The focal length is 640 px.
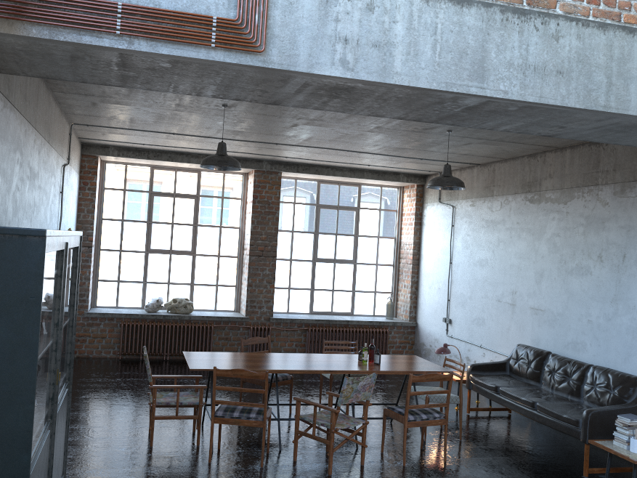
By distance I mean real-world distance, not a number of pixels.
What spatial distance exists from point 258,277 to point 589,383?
21.6ft

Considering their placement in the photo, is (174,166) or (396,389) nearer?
(396,389)

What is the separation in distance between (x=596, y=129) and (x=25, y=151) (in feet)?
16.8

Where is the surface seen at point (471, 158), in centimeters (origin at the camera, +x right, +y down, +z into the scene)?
(255, -134, 1079)

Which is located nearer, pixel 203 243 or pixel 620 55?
pixel 620 55

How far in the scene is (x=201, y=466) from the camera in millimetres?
6499

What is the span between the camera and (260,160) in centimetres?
1249

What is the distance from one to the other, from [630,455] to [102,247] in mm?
9722

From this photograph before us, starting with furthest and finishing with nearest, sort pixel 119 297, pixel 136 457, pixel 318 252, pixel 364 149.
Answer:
pixel 318 252 → pixel 119 297 → pixel 364 149 → pixel 136 457

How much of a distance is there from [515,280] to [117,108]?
641cm

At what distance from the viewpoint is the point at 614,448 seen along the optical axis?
6525mm

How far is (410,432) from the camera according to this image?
27.0 ft

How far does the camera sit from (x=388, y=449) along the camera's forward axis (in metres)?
7.48

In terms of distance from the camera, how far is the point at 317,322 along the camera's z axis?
42.1 ft

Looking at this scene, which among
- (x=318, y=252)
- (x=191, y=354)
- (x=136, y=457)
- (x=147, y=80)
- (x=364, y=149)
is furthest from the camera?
(x=318, y=252)

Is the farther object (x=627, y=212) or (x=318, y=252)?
(x=318, y=252)

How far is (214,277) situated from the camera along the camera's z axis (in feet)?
43.1

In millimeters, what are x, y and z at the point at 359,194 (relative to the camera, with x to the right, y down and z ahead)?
(894, -968, 13961)

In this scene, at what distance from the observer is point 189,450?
6.96 meters

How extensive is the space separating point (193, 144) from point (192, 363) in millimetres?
4919

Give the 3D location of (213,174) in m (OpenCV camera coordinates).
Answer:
(-2.14, -1.32, 13.11)

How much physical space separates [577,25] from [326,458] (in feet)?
16.0

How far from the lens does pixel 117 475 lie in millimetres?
6110
